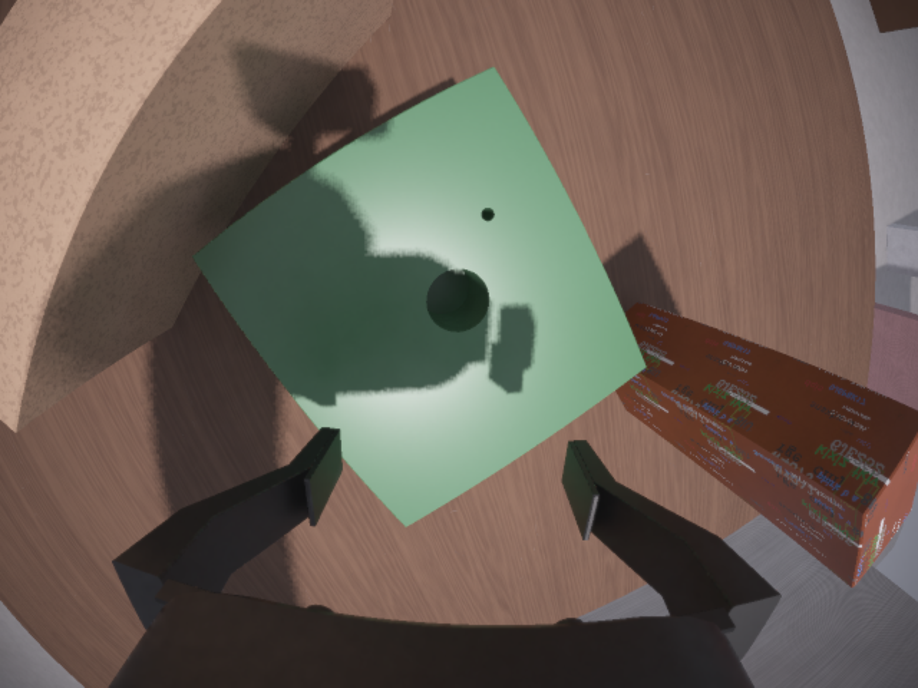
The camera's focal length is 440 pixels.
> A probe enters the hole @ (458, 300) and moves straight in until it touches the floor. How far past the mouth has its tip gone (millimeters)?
35 millimetres
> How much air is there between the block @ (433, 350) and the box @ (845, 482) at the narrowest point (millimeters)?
7 millimetres
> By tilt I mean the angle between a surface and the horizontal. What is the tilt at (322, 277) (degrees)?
0°
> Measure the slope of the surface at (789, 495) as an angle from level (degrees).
90°
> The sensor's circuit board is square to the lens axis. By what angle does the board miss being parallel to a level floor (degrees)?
20°
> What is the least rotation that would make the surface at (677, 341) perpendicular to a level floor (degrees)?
0°
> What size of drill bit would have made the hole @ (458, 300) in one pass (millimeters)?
24 millimetres
